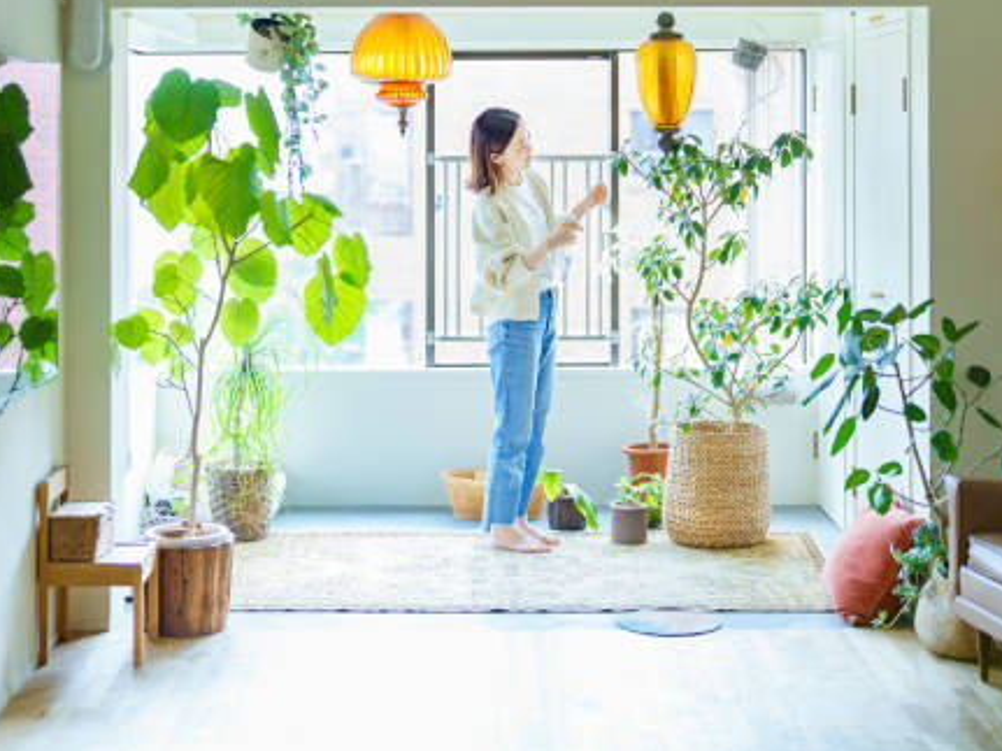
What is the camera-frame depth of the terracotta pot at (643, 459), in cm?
617.6
